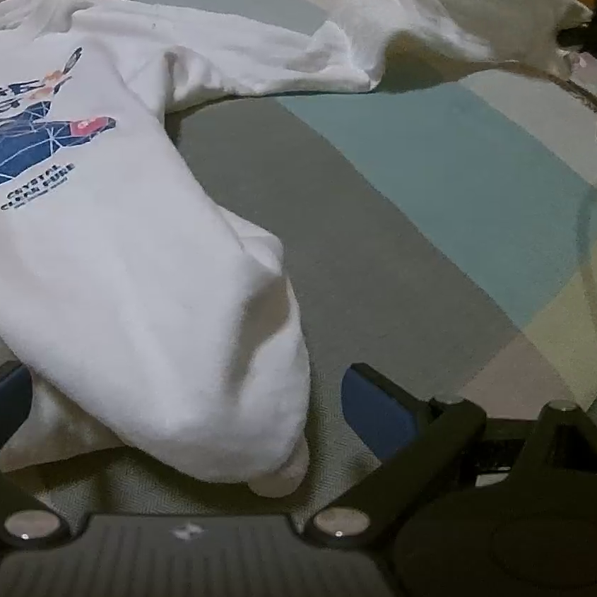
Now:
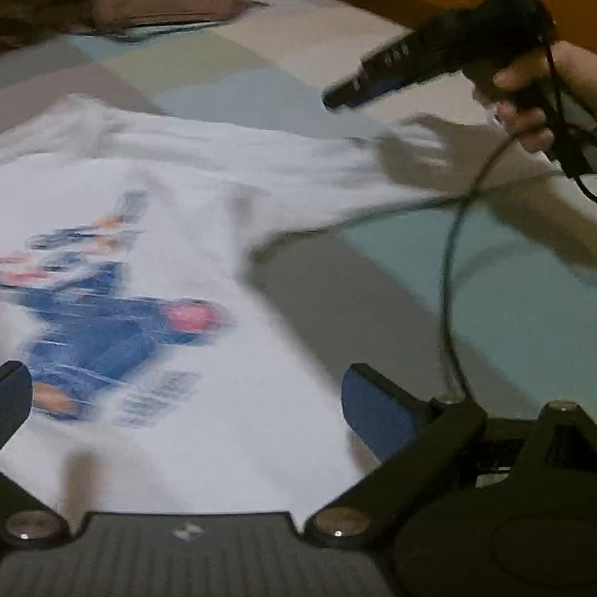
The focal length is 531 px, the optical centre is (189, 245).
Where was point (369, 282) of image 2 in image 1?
[297, 140]
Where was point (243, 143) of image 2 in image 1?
[200, 25]
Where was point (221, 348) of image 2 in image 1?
[102, 144]
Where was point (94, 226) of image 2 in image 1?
[41, 80]
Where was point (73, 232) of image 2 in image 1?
[23, 86]
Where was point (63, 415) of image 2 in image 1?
out of view
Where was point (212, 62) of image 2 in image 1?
out of view
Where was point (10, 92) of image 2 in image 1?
out of view
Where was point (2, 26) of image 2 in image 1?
out of view
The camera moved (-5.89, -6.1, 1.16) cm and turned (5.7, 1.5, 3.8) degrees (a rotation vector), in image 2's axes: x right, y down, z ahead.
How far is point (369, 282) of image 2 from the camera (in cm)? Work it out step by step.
Match in image 1: (297, 140)
Lens distortion: too large to triangulate
Depth by eye ≈ 32.4 cm
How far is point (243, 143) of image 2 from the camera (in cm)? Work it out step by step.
Match in image 1: (200, 25)
Lens distortion: too large to triangulate
Depth by eye ≈ 43.5 cm
